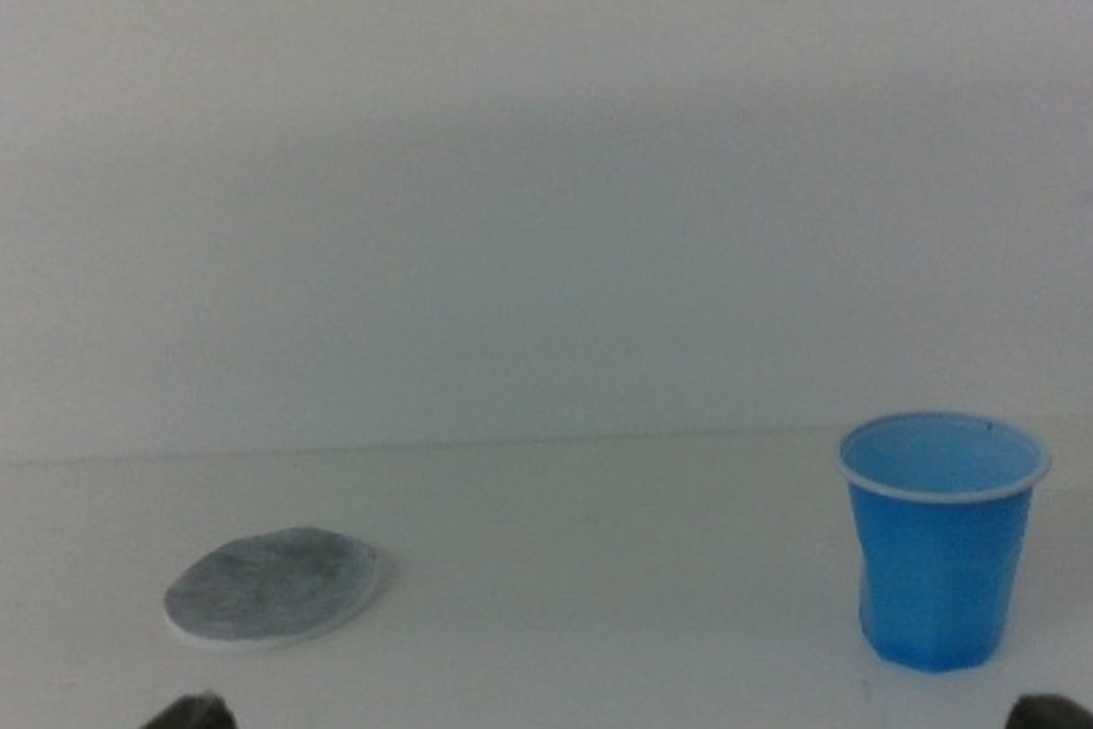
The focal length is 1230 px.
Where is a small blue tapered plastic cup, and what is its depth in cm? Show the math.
Pixel: (944, 466)
Edge pixels: (938, 412), (971, 665)
Size in the image = sqrt((971 - 938)^2 + (665 - 412)^2) = 255 px
Real size ≈ 9.3 cm
Distance from the camera = focal length * real size / size in the image = 1230 * 9.3 / 255 = 44.9 cm
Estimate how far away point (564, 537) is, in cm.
56.7
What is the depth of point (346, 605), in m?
0.522
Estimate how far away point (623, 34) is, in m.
0.576
